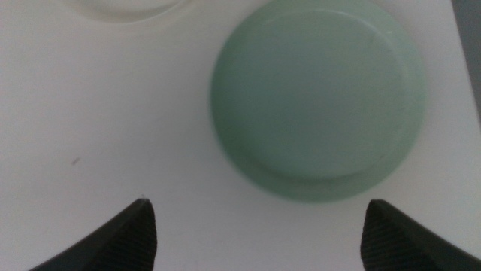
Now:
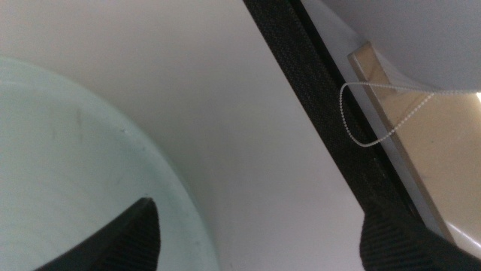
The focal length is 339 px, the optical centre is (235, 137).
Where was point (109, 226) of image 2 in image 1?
on the gripper
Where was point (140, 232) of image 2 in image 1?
on the gripper
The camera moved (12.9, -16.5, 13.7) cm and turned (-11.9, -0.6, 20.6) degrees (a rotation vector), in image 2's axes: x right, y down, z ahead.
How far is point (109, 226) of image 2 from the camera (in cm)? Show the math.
Match in image 1: it moves with the camera, so can't triangulate
Depth by eye ≈ 9.5 cm
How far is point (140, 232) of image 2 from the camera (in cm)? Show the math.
Match in image 1: it moves with the camera, so can't triangulate
Depth by eye ≈ 10.1 cm
